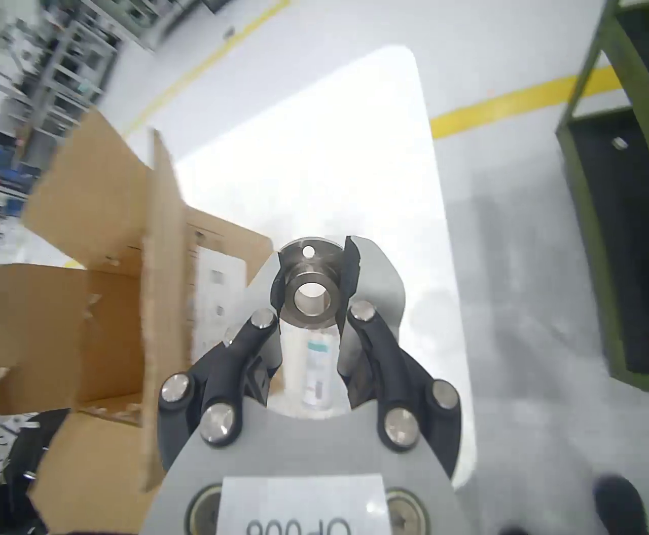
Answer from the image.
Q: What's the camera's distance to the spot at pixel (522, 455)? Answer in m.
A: 0.626 m
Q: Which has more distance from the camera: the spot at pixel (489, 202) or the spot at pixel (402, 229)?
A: The spot at pixel (489, 202)
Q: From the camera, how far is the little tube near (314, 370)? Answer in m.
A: 0.332 m
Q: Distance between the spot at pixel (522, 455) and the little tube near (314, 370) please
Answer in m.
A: 0.780 m
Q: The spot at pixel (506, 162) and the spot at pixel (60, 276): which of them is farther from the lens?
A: The spot at pixel (506, 162)
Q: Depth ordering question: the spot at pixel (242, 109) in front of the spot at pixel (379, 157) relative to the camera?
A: No
